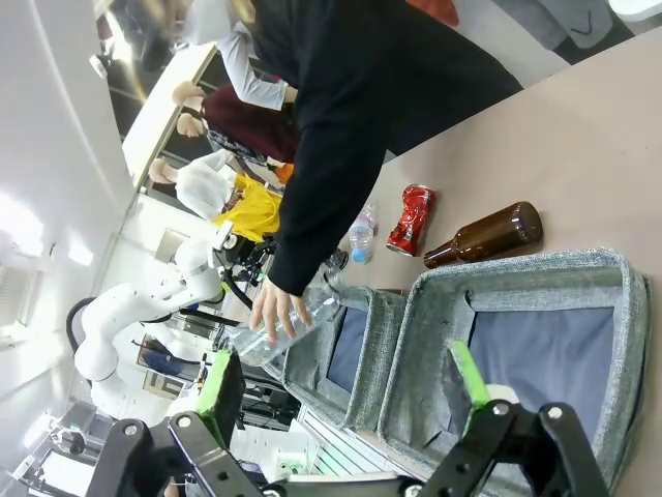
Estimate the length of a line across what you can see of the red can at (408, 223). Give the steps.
Real size ~ 12.7 cm
Opposite edges: (399, 253), (422, 185)
Apparent size = sqrt((422 - 399)**2 + (253 - 185)**2) = 72 px
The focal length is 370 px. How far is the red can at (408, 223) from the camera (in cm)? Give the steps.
Distance from the camera = focal length * real size / apparent size = 370 * 12.7 / 72 = 65.3 cm
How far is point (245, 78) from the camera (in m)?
1.107
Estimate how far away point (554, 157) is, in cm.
41.9
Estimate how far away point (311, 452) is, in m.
0.966
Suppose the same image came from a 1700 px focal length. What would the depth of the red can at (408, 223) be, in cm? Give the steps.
Distance from the camera = focal length * real size / apparent size = 1700 * 12.7 / 72 = 299.9 cm
